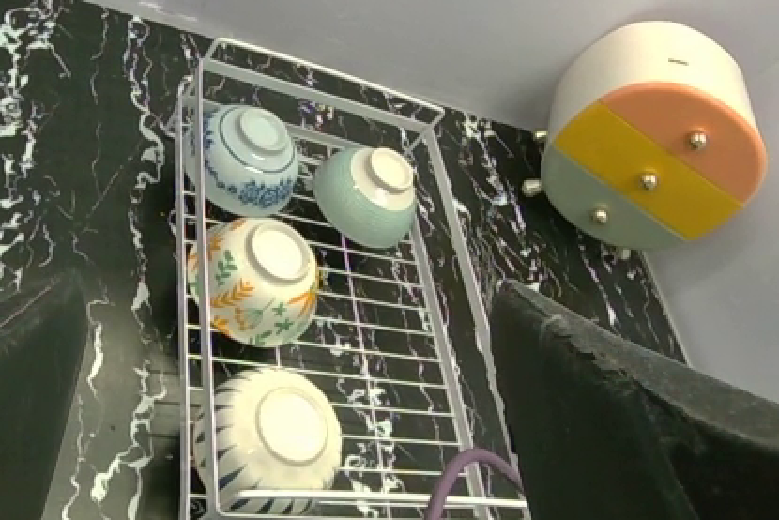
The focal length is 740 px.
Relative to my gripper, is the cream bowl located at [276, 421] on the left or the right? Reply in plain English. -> The cream bowl located at [276, 421] lies to the gripper's left.
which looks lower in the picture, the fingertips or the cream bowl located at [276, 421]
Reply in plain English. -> In the picture, the cream bowl located at [276, 421] appears lower than the fingertips.
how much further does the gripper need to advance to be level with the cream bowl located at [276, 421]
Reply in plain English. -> Projected onto the approach axis, the distance from the fingertips to the cream bowl located at [276, 421] comes to 0.129 metres.
